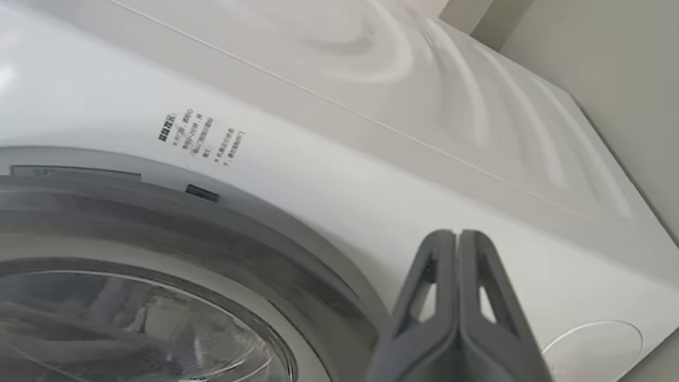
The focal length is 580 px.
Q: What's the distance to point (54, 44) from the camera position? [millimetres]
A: 333 mm
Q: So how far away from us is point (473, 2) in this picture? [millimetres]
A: 1031 mm
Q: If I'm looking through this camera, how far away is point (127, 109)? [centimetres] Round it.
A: 35 cm
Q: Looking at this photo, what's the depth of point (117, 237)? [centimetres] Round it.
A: 36 cm
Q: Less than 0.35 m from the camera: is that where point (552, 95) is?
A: no
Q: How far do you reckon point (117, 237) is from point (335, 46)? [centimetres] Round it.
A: 22 cm
